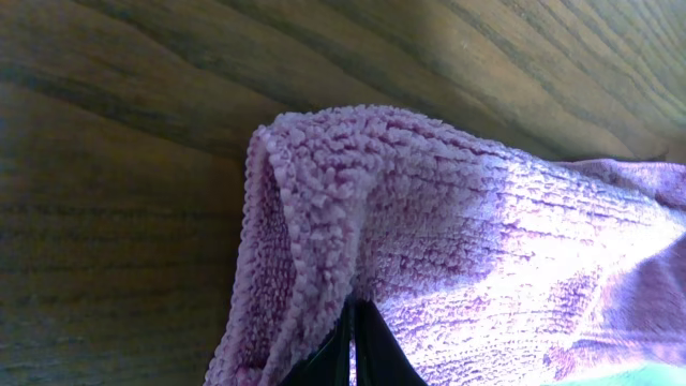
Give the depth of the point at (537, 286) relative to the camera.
14.1 cm.
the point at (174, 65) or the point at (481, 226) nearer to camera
The point at (174, 65).
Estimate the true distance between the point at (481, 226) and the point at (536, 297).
6.0 cm.
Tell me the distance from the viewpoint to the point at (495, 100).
11.6 cm.
